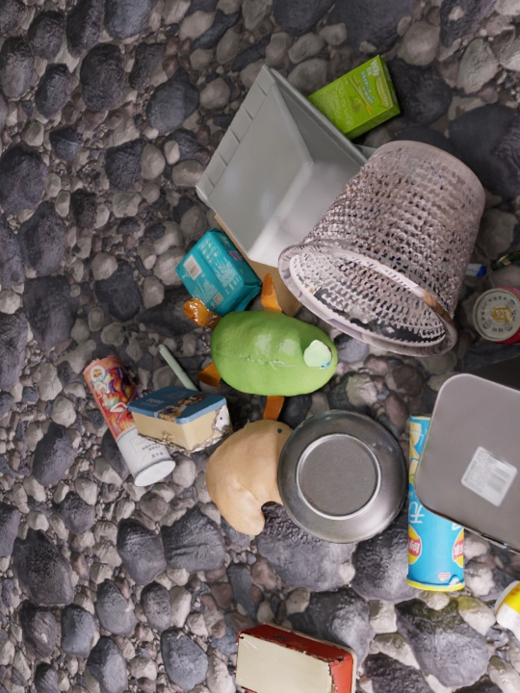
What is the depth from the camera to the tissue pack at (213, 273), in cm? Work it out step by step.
Opposite edges: (194, 244), (244, 310)
Physical span across the line of sight ≈ 12.5 cm
Span in pixels = √((244 - 194)² + (310 - 244)²) = 83 px
Focal length ≈ 880 px
Depth = focal length · physical span / span in pixels = 880 · 12.5 / 83 = 132.5 cm
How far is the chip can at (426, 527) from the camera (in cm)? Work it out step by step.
Opposite edges: (429, 417), (429, 590)
Physical span across the line of sight ≈ 21.5 cm
Span in pixels = 590 - 417 = 173 px
Depth = focal length · physical span / span in pixels = 880 · 21.5 / 173 = 109.4 cm
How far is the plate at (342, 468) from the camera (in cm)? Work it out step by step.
Opposite edges: (342, 410), (342, 543)
Physical span across the line of sight ≈ 17.7 cm
Span in pixels = 543 - 410 = 133 px
Depth = focal length · physical span / span in pixels = 880 · 17.7 / 133 = 117.1 cm
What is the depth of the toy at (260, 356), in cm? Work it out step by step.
Opposite edges: (183, 304), (281, 409)
Physical span across the line of sight ≈ 20.5 cm
Span in pixels = √((281 - 183)² + (409 - 304)²) = 144 px
Depth = focal length · physical span / span in pixels = 880 · 20.5 / 144 = 125.3 cm
